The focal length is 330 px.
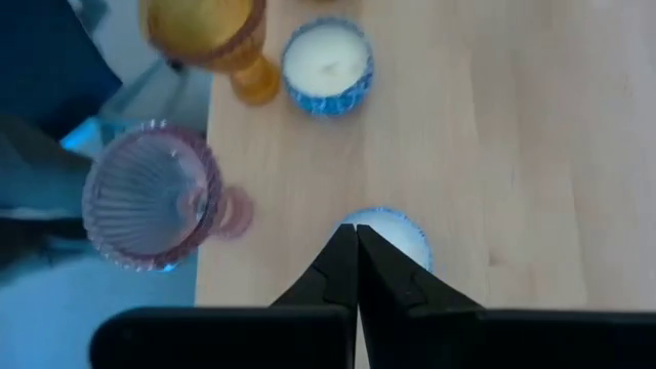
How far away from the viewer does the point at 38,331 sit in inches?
46.83

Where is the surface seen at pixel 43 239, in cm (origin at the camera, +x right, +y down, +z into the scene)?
(-71.9, 14.1, 83.7)

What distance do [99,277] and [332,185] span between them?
1.316m

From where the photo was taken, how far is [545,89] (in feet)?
1.222

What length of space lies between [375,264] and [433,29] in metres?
0.226

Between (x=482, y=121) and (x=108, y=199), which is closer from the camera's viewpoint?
(x=108, y=199)

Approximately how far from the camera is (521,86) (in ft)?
1.235

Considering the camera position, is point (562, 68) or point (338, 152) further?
point (562, 68)

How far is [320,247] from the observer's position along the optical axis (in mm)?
224

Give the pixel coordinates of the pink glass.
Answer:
(152, 193)

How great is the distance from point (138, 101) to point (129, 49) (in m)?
0.248

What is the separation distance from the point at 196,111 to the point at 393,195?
1315 mm

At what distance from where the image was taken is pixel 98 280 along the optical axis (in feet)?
3.923

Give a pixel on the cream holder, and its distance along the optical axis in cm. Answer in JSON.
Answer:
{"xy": [399, 236], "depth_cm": 18.9}

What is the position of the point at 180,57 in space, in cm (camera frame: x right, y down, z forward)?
(-7.5, -6.5, 17.1)

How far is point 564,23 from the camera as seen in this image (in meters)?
0.384

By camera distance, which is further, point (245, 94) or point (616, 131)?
point (616, 131)

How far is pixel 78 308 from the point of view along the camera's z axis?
1187 mm

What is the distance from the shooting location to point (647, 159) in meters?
0.345
